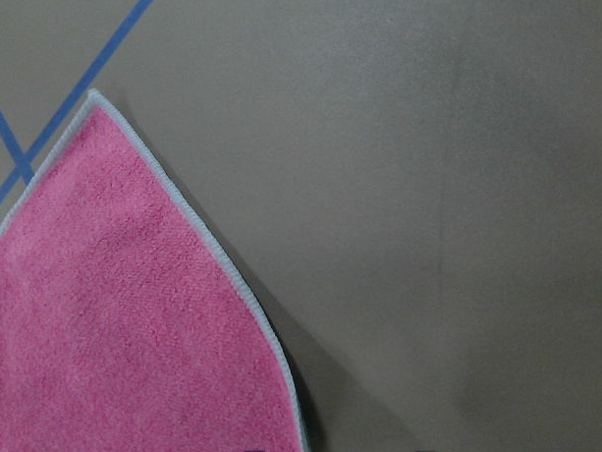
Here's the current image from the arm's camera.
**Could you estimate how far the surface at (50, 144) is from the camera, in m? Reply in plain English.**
The camera sees the surface at (50, 144) at a depth of 0.300m.

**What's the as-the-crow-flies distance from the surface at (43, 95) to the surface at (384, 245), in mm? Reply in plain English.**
distance from the surface at (43, 95) to the surface at (384, 245) is roughly 262mm

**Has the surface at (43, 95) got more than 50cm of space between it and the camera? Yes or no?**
No

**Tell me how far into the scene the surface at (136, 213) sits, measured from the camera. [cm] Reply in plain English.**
In camera coordinates, the surface at (136, 213) has a depth of 24.9cm.

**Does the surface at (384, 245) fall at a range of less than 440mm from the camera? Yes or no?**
Yes

